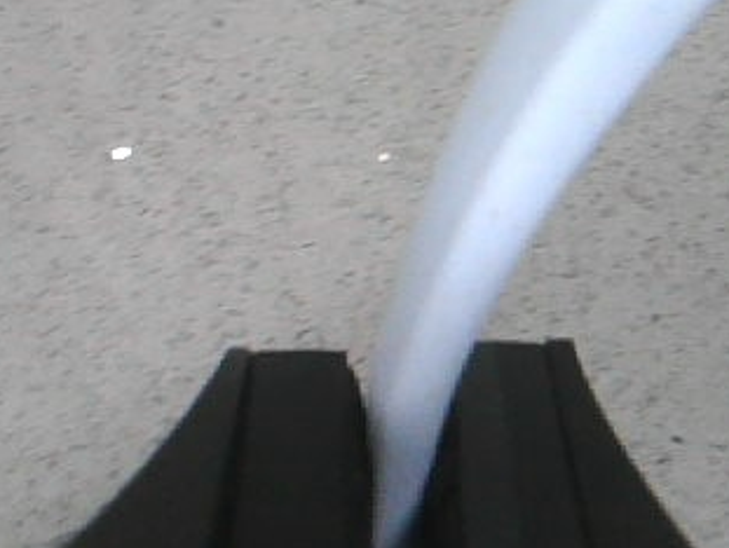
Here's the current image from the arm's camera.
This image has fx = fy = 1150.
> Work out how far the spot at (24,394) is from the camera's viewpoint.
(A) 13.5 in (B) 27.1 in (C) 6.7 in
A
> Checking: how far is the spot at (275,31) from my camera right now?
(A) 54.9 in (B) 35.7 in (C) 15.1 in (D) 23.2 in
C
> Estimate the camera's range to the spot at (209,216).
(A) 10.1 in (B) 14.2 in
B
